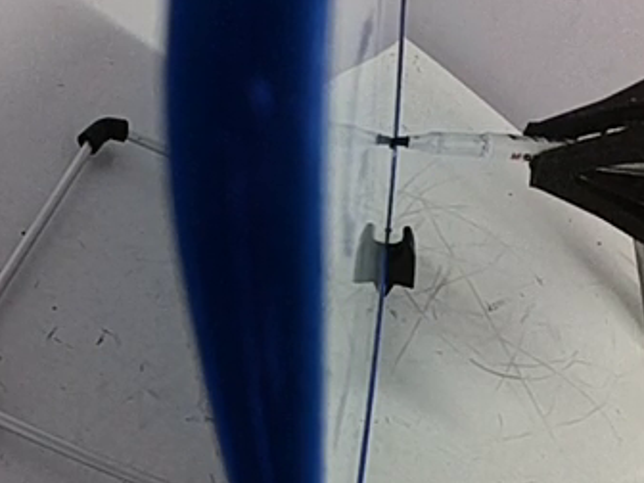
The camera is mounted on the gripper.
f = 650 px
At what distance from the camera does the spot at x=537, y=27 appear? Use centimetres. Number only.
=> 59
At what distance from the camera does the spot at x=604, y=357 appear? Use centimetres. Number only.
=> 43
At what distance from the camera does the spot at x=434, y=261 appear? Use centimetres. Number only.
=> 38
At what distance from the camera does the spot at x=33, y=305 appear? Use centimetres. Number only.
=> 22
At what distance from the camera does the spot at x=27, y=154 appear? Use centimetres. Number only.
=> 26
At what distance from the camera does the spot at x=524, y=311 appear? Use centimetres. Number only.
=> 40
